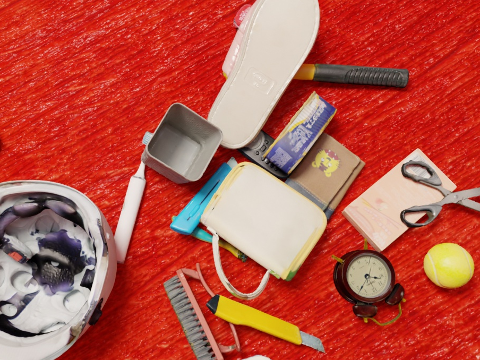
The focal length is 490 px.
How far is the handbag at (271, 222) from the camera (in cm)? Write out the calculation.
Edge pixels: (295, 190), (227, 291)
Physical size across the view: about 18.0 cm
Apparent size = sqrt((295 - 227)^2 + (291 - 190)^2) = 122 px
Depth = focal length * physical size / apparent size = 490 * 18.0 / 122 = 72.3 cm
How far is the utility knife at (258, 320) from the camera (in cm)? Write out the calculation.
Edge pixels: (208, 301), (324, 347)
Physical size across the view: about 18.0 cm
Apparent size = sqrt((324 - 208)^2 + (347 - 301)^2) = 125 px
Depth = focal length * physical size / apparent size = 490 * 18.0 / 125 = 70.6 cm
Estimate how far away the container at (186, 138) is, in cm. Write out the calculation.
Edge pixels: (202, 116), (164, 176)
Physical size across the view: about 10.8 cm
Apparent size = sqrt((202 - 164)^2 + (176 - 116)^2) = 71 px
Depth = focal length * physical size / apparent size = 490 * 10.8 / 71 = 74.5 cm
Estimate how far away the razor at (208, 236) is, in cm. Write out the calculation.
Edge pixels: (171, 219), (247, 257)
Physical size across the view: about 13.1 cm
Apparent size = sqrt((247 - 171)^2 + (257 - 219)^2) = 85 px
Depth = focal length * physical size / apparent size = 490 * 13.1 / 85 = 75.5 cm
